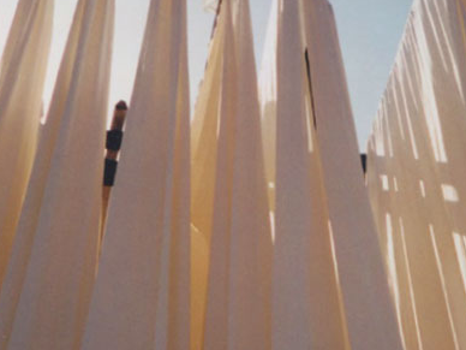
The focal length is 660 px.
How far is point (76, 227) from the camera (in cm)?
218.6
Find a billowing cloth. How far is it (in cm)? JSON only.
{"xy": [229, 313], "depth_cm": 203.4}
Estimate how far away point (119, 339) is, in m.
1.91
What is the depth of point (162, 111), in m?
2.41
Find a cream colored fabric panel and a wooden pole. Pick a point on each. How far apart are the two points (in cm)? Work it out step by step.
Cream colored fabric panel: pixel (374, 325), depth ≈ 196.7 cm
Wooden pole: pixel (112, 155), depth ≈ 319.6 cm
Difference across the image ≈ 123.2 cm
Depth difference = 319.6 - 196.7 = 122.9 cm
Total distance = √(difference across the image² + depth difference²) = √(123.2² + 122.9²) = 174.0 cm
